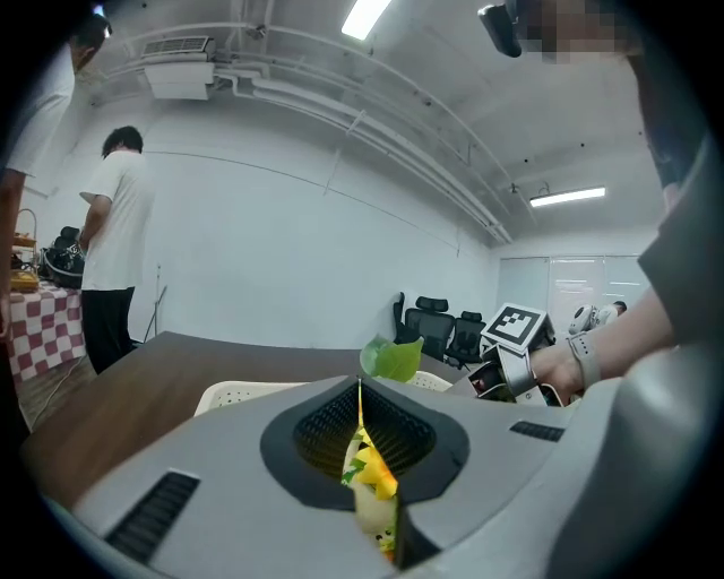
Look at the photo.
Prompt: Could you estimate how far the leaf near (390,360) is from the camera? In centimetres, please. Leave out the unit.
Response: 21.2

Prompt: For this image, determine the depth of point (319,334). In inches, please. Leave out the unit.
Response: 69.1

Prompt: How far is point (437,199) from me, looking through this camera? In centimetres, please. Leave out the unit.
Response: 244.2

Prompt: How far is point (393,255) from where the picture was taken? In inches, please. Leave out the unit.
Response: 82.4

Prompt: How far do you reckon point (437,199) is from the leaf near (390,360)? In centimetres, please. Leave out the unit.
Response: 296.5

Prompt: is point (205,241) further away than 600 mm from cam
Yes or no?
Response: Yes.

